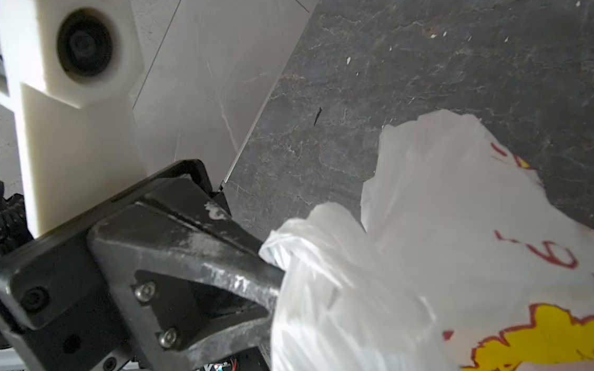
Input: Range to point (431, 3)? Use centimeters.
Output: 43.6 centimeters.
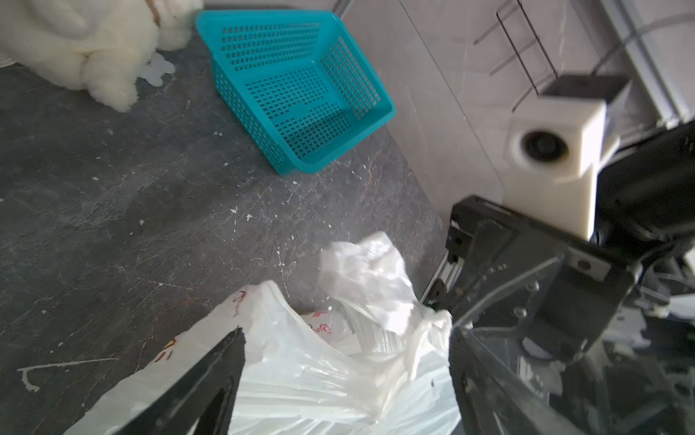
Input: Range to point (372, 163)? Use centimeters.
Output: 63.6 centimeters.
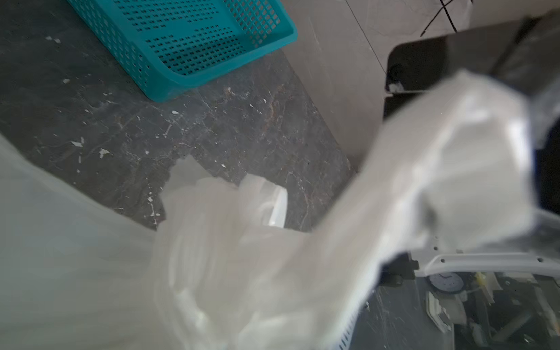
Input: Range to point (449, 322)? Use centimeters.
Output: 73.4 centimeters.
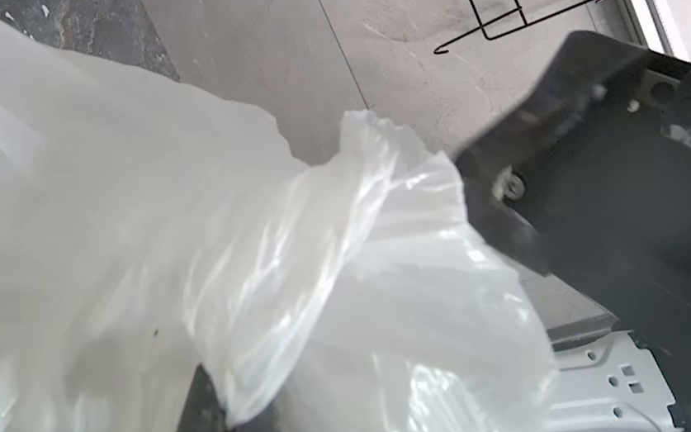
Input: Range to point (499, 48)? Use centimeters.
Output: 68.1 centimeters.
